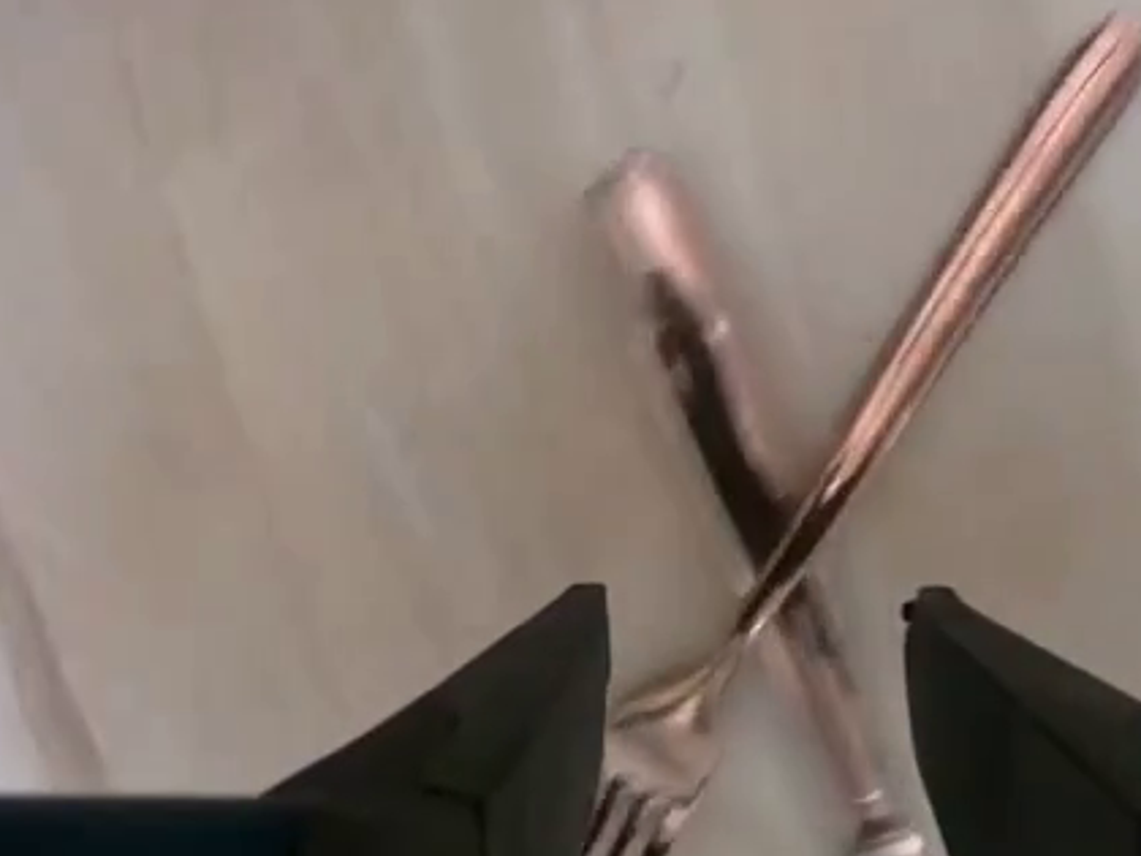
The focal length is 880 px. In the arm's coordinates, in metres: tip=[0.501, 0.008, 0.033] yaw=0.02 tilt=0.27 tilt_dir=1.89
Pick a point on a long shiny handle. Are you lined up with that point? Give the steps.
Long shiny handle: pixel (1071, 120)
Going straight down, the gripper lands at: (761, 559)
Error right in the image ≈ 0.045 m
Error up in the image ≈ 0.068 m
Image right, in the arm's axes = (cos(yaw), sin(yaw)) = (cos(0.02), sin(0.02)) = (1.000, 0.020)
Image up, in the arm's axes = (-sin(yaw), cos(yaw)) = (-0.020, 1.000)
Move = error right × image right + error up × image up = 0.045 × (1.000, 0.020) + 0.068 × (-0.020, 1.000) = (0.044, 0.069) m
Goal = tip + move = (0.501, 0.008) + (0.044, 0.069) = (0.545, 0.077) m
Distance to move = √(0.044² + 0.069²) = 0.082 m
Lined up (within 0.02 m)? 0.082 ≥ 0.02, so no
